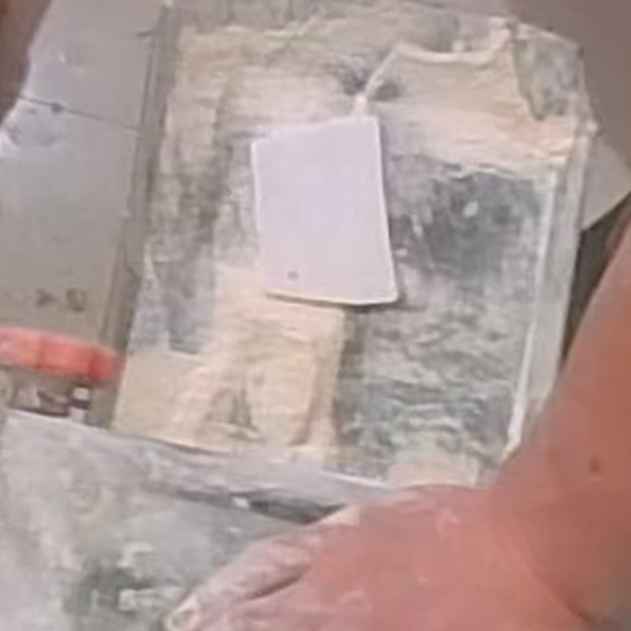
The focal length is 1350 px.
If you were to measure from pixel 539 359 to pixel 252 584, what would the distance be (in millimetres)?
477

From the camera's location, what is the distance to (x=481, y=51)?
941 mm

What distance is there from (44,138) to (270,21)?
1.584 ft

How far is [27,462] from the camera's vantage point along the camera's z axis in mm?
509

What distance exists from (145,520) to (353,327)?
42.3cm

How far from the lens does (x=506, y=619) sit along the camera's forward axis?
47.1cm

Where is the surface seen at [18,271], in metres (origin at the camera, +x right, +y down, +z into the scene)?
(-0.294, -0.043, 1.315)

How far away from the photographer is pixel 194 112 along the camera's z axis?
92.6 cm

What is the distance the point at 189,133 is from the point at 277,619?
51.3 cm

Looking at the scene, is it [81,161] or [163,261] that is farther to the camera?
[81,161]

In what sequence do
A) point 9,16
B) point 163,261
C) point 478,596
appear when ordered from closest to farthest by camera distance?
point 478,596 → point 163,261 → point 9,16

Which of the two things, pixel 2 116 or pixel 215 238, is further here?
pixel 2 116

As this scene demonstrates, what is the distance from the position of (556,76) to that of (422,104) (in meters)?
0.09

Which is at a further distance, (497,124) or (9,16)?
(9,16)

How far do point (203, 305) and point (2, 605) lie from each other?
0.44m

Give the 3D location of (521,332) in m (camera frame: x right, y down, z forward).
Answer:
(0.136, 0.011, 0.923)

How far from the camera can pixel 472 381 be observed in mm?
922

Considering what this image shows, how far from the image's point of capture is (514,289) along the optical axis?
931mm

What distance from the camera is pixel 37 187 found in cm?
133.1

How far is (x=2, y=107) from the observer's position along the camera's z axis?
4.323 ft

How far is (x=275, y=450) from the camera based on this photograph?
0.90 metres

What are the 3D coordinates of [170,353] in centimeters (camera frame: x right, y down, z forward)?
(-9.7, 2.6, 89.8)

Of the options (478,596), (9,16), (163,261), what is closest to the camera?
(478,596)
